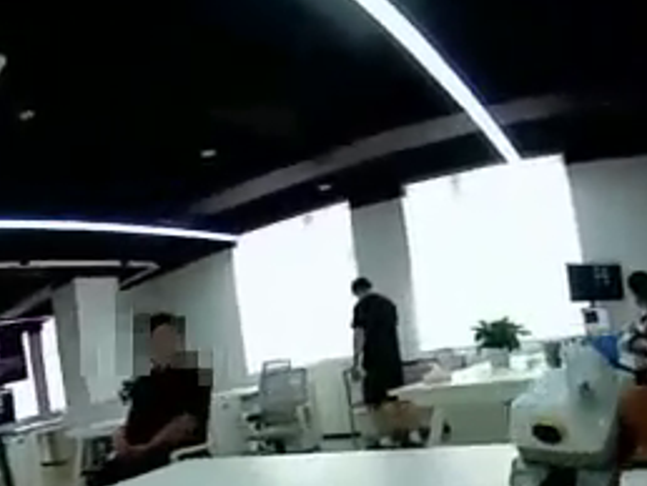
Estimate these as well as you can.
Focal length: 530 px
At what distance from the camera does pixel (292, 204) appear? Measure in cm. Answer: 585.0 cm
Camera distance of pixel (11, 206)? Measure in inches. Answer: 163.5 in
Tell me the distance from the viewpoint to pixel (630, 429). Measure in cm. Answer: 37.8 cm
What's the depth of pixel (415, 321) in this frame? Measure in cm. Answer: 503.2 cm
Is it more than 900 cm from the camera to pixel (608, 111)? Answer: No
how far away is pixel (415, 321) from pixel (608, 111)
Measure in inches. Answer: 105.3 in
